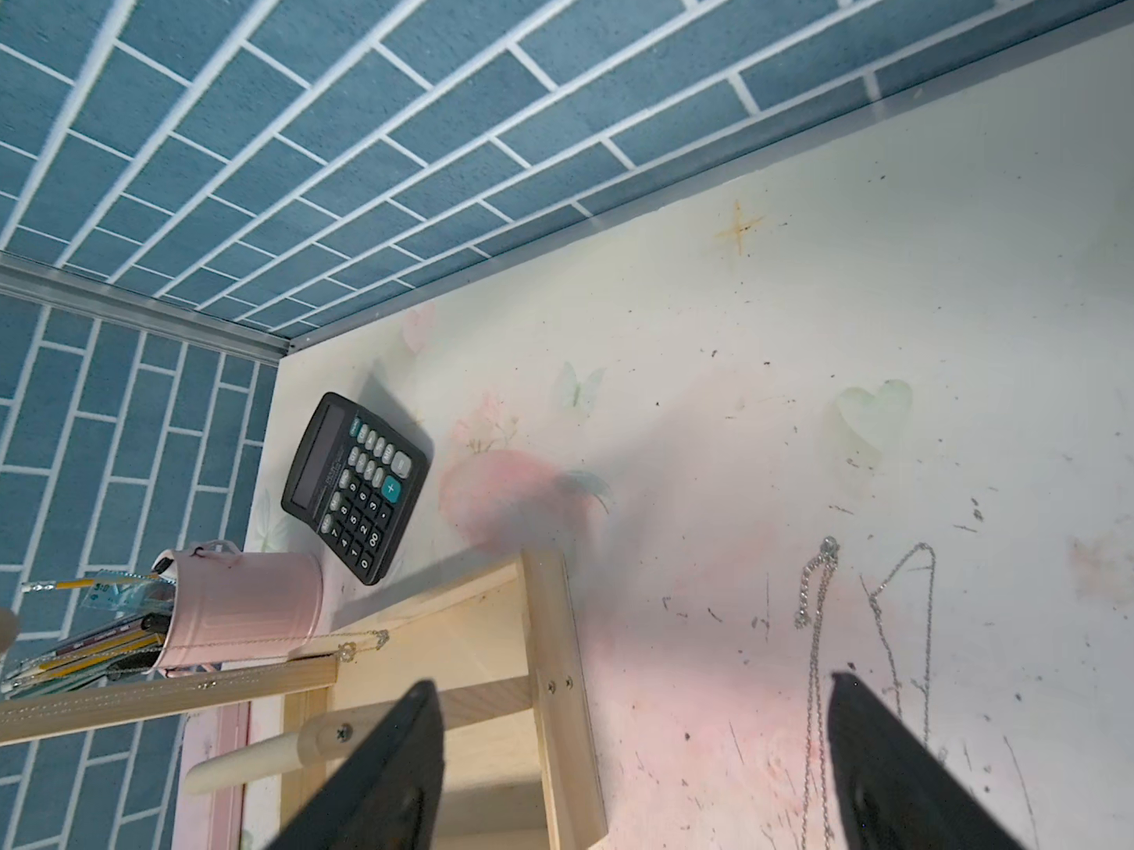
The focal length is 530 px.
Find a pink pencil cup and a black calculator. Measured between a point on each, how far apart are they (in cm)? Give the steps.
Pink pencil cup: at (245, 610), depth ≈ 46.0 cm
Black calculator: at (355, 477), depth ≈ 48.1 cm
Difference across the image ≈ 13.7 cm
Depth difference = 48.1 - 46.0 = 2.1 cm
Straight-line distance = √(difference across the image² + depth difference²) = √(13.7² + 2.1²) = 13.9 cm
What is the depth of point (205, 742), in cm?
52.8
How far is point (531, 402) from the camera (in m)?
0.40
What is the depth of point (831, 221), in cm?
29.5
